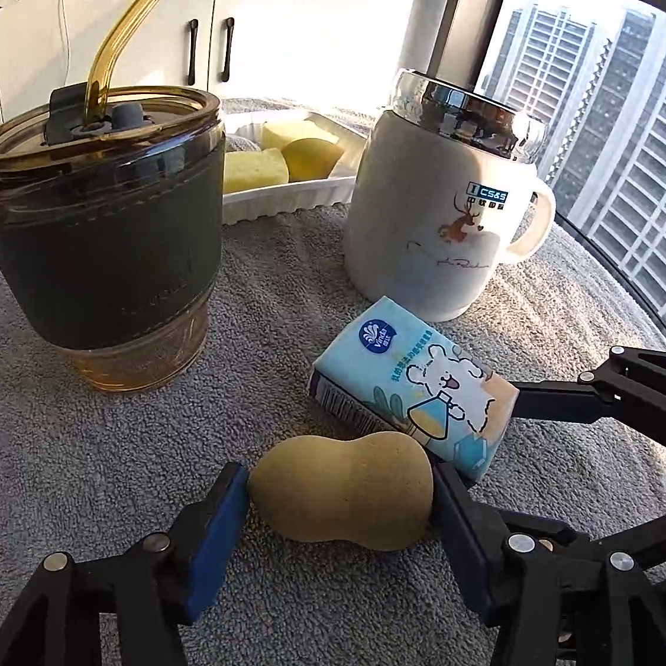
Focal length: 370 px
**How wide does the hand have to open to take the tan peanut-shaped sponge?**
approx. 3.1 centimeters

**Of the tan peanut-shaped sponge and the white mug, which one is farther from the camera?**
the white mug

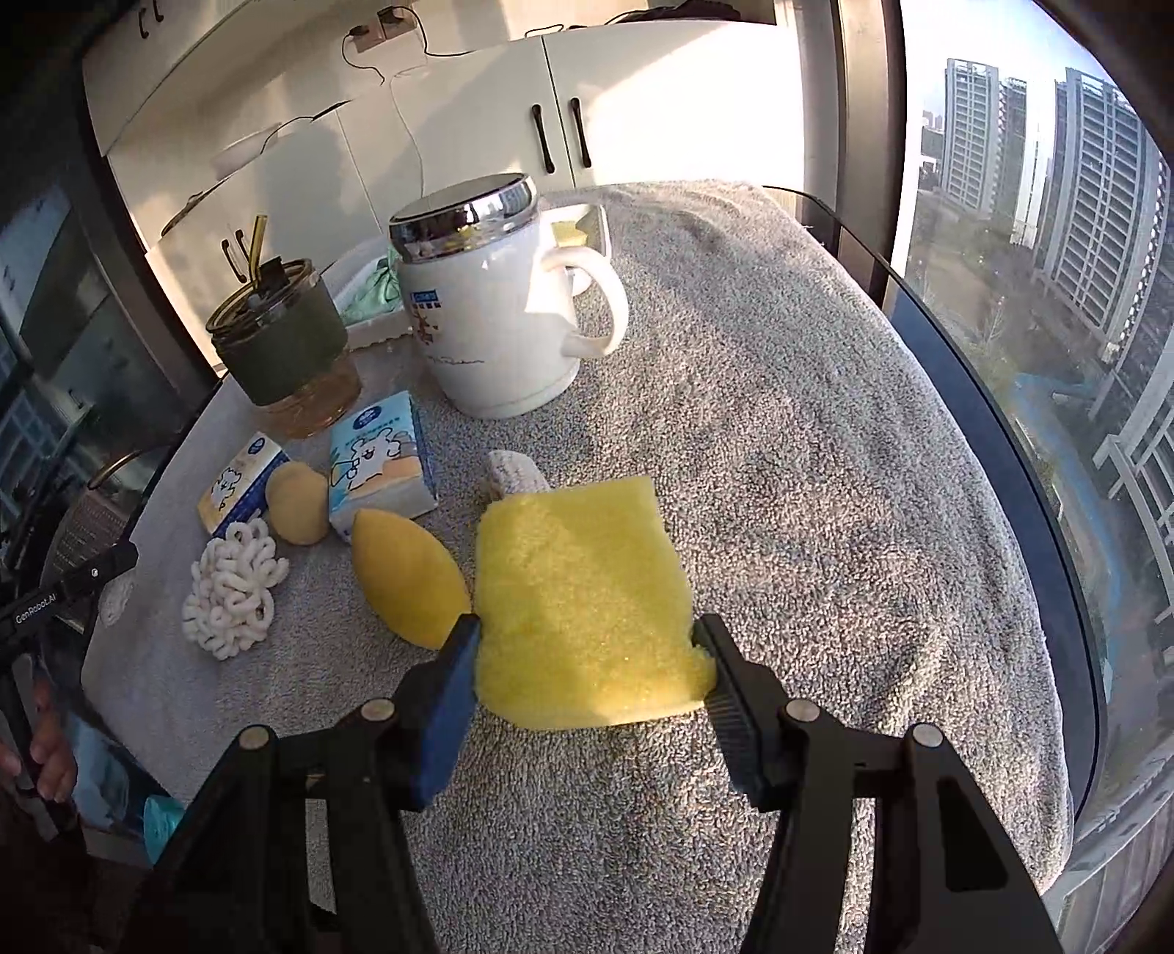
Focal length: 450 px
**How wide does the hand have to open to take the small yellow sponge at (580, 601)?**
approx. 5.3 centimeters

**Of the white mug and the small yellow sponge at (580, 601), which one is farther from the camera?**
the white mug

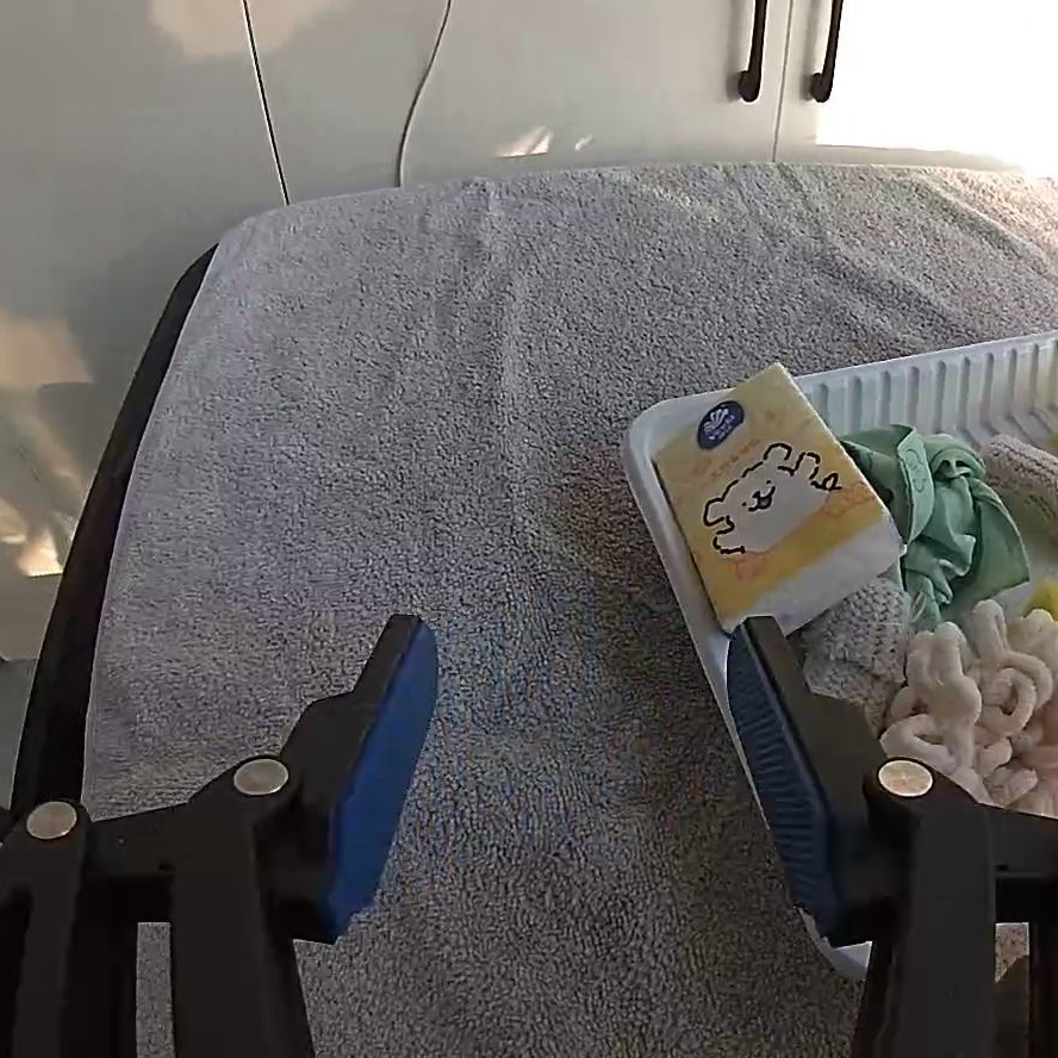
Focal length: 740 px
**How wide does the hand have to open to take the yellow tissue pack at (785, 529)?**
approx. 5.1 centimeters

